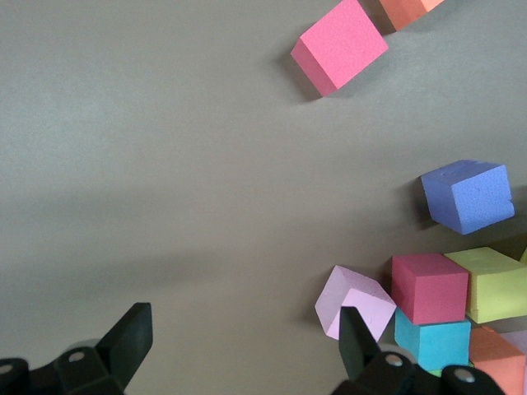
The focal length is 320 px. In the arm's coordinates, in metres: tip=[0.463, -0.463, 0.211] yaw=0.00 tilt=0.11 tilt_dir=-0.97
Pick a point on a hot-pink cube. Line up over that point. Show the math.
Hot-pink cube: pixel (429, 283)
Spot straight below the gripper: (245, 220)
Offset right in the picture: about 0.199 m
Offset up in the picture: about -0.065 m
Picture right, in the arm's axes = (cos(yaw), sin(yaw)) = (cos(0.00), sin(0.00)) = (1.000, 0.000)
Picture up, in the arm's axes = (-sin(yaw), cos(yaw)) = (0.000, 1.000)
Move = offset right * picture right + offset up * picture up = 0.199 * (1.000, 0.000) + (-0.065) * (0.000, 1.000) = (0.199, -0.065) m
Target = tip + move = (0.463, -0.463) + (0.199, -0.065) = (0.662, -0.528) m
Distance to move = sqrt(0.199^2 + (-0.065)^2) = 0.209 m
Lined up before moving (within 0.02 m)? 0.209 >= 0.02, so no
